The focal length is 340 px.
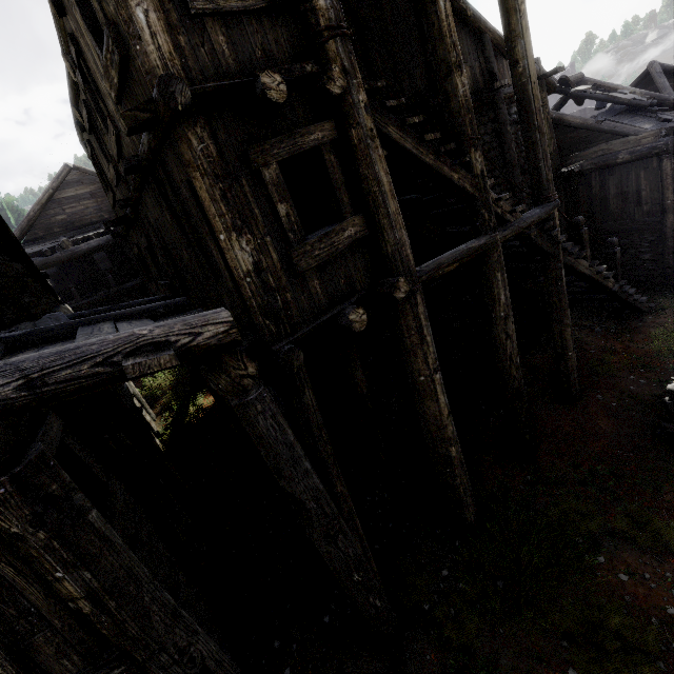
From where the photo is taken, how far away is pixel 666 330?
1032 cm

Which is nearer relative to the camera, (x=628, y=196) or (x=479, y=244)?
(x=479, y=244)

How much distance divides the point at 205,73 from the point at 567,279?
1051cm

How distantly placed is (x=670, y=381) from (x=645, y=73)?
74.6 ft

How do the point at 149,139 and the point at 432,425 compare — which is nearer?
the point at 149,139

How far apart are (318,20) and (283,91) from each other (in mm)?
1294

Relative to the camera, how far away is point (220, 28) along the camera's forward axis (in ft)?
12.0

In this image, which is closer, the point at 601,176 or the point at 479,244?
the point at 479,244

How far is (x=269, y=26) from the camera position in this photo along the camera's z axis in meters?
3.97

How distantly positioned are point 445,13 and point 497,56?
233 inches

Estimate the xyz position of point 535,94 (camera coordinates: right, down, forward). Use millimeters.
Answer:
(3909, -4781, 6637)

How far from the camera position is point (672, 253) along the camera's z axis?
11945 millimetres

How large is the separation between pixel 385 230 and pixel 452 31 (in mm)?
3368

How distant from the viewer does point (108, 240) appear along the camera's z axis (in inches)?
633

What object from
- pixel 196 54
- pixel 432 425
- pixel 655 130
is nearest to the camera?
pixel 196 54

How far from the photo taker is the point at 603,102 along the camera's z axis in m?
13.7

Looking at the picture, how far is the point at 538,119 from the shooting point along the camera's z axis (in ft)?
22.2

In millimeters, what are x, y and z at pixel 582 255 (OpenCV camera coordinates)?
(5969, -1981, 8180)

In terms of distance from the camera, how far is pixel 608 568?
5.35m

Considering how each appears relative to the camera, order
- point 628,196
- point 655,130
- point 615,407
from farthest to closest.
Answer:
point 628,196
point 655,130
point 615,407

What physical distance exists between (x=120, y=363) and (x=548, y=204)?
8358 millimetres

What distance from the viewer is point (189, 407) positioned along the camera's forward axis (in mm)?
12227

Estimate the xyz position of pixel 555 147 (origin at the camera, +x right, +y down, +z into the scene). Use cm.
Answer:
(714, -618, 1102)
